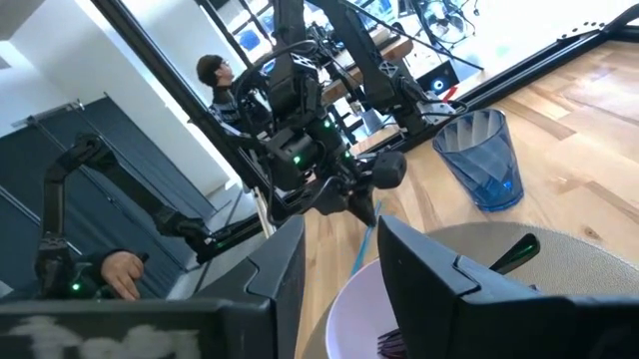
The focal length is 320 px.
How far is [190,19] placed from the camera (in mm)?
3516

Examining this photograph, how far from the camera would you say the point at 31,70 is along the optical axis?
124.65 inches

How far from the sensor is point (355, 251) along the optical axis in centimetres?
53.0

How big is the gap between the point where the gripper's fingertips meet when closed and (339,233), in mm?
497

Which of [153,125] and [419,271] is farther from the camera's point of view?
[153,125]

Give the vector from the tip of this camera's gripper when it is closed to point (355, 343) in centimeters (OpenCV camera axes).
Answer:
(3.0, 15.7, 23.4)

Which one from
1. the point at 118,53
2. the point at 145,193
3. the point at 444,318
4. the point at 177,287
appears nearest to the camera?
the point at 444,318

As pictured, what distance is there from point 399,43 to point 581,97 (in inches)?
46.29

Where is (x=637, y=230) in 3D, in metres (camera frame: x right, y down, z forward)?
(0.306, 0.051, 0.309)

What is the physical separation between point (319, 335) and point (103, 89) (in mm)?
3935

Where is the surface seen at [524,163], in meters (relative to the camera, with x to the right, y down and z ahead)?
(0.296, -0.021, 0.461)

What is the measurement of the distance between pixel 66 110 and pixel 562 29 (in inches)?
145.33

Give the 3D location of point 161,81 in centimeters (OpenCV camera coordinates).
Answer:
(-30.7, -18.9, 63.7)

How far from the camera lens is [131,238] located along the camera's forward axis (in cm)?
282.9

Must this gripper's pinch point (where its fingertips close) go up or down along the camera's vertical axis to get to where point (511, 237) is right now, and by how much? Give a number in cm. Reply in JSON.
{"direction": "down", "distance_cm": 5.3}

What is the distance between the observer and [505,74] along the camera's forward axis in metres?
0.657

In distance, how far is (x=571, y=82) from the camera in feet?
1.770

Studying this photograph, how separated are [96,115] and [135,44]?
3.267 meters

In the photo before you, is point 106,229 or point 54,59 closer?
point 106,229

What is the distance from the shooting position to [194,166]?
12.746ft

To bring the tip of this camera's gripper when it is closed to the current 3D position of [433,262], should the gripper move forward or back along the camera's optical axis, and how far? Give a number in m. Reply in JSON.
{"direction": "back", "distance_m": 0.036}

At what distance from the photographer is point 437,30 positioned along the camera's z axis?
3.477 metres

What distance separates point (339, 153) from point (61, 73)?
13.187 feet

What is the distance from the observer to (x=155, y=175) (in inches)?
137.70

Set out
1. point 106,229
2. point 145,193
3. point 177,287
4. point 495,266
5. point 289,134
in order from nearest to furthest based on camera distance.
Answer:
point 495,266, point 289,134, point 145,193, point 106,229, point 177,287

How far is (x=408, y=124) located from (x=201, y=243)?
1.930ft

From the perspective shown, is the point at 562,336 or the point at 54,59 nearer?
the point at 562,336
